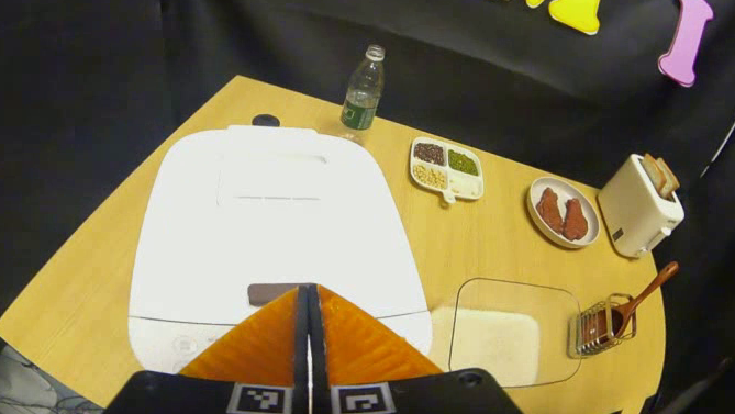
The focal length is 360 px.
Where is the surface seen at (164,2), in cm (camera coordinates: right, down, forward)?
(-46.3, -51.8, 57.3)

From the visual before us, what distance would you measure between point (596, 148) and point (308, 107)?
30.07 inches

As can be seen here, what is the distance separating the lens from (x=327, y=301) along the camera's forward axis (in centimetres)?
13.6

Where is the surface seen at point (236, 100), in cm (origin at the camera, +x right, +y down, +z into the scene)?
(-24.9, -22.7, 60.6)

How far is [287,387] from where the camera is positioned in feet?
0.259

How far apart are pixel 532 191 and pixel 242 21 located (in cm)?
72.6

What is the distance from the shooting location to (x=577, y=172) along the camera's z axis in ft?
2.871

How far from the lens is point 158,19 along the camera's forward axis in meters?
0.597

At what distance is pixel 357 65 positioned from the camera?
0.701 metres

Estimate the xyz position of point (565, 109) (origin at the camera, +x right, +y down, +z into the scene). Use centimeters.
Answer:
(49.9, -24.2, 73.9)

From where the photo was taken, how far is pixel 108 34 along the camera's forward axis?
0.503 meters

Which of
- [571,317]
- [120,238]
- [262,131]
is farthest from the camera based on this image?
[571,317]

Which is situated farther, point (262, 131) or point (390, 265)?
point (262, 131)

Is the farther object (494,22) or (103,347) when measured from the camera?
(494,22)

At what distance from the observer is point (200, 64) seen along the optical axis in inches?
27.93

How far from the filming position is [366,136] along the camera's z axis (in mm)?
601

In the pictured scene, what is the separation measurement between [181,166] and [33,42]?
0.542 metres

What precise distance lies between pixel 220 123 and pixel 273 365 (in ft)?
1.822

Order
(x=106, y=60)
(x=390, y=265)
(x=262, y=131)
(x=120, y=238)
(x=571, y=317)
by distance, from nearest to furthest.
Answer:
(x=390, y=265)
(x=262, y=131)
(x=120, y=238)
(x=571, y=317)
(x=106, y=60)

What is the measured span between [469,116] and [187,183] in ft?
2.273

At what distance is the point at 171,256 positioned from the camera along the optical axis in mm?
208

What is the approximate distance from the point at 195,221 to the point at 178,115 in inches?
30.81

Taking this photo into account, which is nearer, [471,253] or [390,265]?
[390,265]
